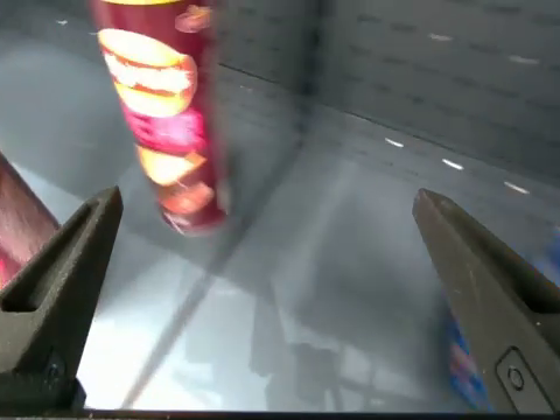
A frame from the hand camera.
Estimate how far the surface at (327,328) lies from the surface at (156,252) in the physical scene. Answer: Between the surface at (156,252) and the surface at (327,328), the distance is 0.158 m.
How far does the surface at (5,336) lie from the point of view of this shot? Answer: From the look of it, the surface at (5,336) is 0.062 m from the camera.
Let me know the depth of the surface at (355,128). Answer: From the look of it, the surface at (355,128) is 0.383 m from the camera.
Range to the surface at (168,328)? Answer: Relative to the camera, the surface at (168,328) sits at a depth of 0.294 m.
What depth would a depth sensor at the camera report for the surface at (327,328)? Answer: The surface at (327,328) appears at a camera distance of 0.307 m.
